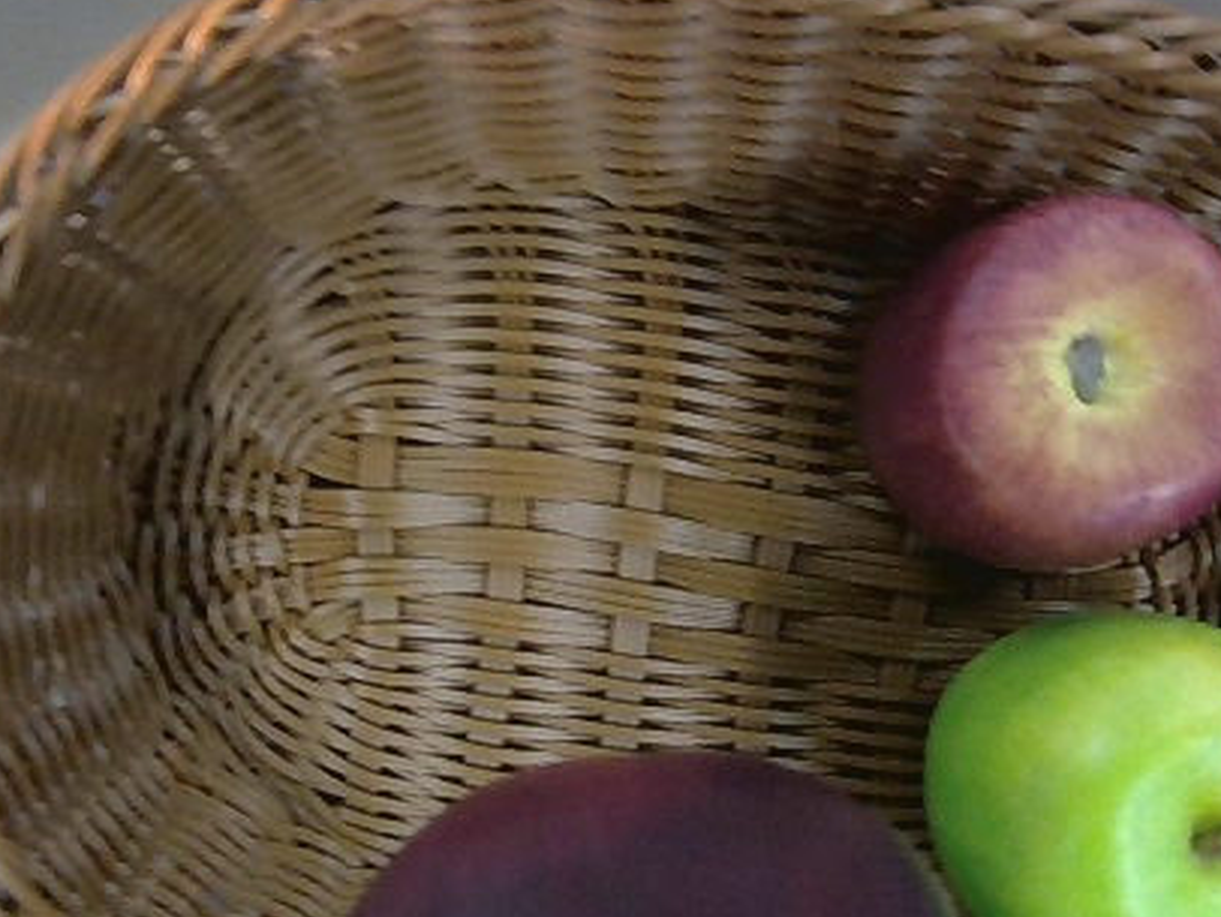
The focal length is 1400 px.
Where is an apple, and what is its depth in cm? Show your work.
Location: (1063, 374)
Edges: (991, 219), (1132, 548)
Size in pixels = √((1132 - 991)² + (548 - 219)²) = 358 px
Physical size ≈ 6.8 cm
Distance = focal length · physical size / size in pixels = 1400 · 6.8 / 358 = 26.6 cm
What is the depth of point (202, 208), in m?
0.275
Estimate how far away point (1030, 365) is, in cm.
25.7
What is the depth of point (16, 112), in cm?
30.2
